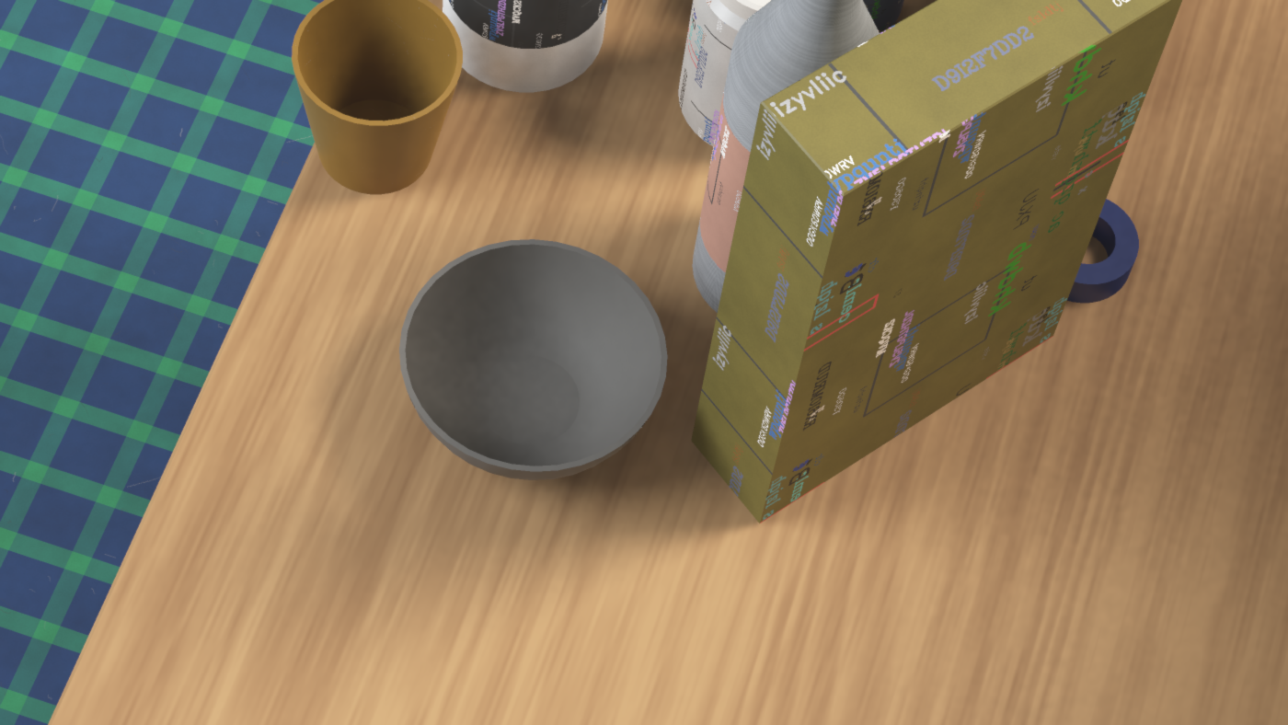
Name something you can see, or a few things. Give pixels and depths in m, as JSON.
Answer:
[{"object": "bowl", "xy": [533, 358], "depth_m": 1.647}]

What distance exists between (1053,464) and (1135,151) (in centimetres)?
20.2

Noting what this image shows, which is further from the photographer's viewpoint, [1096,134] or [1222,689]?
[1222,689]

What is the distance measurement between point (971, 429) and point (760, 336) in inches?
7.78

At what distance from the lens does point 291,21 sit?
2539mm

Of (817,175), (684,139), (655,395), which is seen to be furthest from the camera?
(684,139)

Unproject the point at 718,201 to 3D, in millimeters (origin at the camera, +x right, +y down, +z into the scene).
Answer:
(37, -80, 1602)

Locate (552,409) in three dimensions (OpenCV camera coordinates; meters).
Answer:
(-0.046, 0.024, 1.633)

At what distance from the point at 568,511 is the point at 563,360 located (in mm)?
84

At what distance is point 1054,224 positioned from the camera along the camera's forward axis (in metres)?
1.55

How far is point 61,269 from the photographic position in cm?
240.9

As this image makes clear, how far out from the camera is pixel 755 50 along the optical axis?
4.947 feet

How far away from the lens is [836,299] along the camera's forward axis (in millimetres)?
1443

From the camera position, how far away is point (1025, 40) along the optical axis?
4.602 feet

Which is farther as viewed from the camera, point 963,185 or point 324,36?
point 324,36

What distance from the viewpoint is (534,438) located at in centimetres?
162.4

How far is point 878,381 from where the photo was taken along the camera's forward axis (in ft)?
5.13

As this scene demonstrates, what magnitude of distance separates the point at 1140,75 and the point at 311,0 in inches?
47.07
